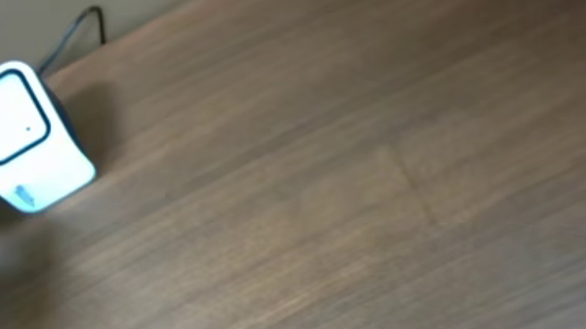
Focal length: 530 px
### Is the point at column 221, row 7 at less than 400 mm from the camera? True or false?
False

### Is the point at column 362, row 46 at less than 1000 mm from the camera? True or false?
True

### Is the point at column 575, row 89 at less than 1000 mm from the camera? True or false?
True

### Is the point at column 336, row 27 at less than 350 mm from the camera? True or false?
False

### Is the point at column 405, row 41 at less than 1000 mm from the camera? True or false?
True

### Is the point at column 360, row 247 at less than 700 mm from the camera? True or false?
True

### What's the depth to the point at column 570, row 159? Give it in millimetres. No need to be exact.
Roughly 475 mm

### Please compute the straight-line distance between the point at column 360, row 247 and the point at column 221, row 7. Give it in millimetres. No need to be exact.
Roughly 328 mm

